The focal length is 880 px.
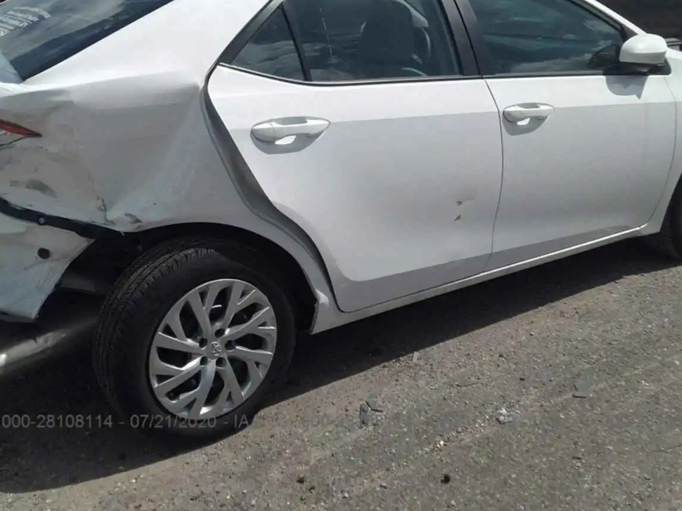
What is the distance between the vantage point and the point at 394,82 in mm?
3405

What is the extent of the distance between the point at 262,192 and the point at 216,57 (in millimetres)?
490

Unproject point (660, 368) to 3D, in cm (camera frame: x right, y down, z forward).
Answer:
(136, 48, 386)

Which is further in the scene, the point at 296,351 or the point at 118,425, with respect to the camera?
the point at 296,351

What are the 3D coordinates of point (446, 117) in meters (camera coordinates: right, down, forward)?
(0.41, -0.55, 3.47)

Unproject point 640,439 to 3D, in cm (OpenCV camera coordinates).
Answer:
(110, 67, 334)

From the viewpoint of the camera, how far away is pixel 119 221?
9.15ft

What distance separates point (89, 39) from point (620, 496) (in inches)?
92.3

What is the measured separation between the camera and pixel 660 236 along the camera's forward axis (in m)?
4.82

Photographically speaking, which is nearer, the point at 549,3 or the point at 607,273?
the point at 549,3

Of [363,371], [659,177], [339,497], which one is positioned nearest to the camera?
[339,497]

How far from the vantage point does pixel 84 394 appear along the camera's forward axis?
3483 millimetres

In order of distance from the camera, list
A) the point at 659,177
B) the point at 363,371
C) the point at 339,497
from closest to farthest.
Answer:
the point at 339,497 → the point at 363,371 → the point at 659,177

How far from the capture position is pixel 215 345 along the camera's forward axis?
3.08 metres

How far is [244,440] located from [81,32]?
62.4 inches

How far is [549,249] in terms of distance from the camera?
411 cm

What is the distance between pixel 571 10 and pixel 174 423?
2630mm

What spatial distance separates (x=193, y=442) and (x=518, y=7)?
92.6 inches

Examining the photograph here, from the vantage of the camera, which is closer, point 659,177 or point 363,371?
point 363,371

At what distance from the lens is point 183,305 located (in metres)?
2.96

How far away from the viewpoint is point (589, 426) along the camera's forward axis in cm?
342

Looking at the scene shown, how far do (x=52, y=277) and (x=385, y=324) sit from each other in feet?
6.05

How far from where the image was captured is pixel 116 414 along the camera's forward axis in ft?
10.1
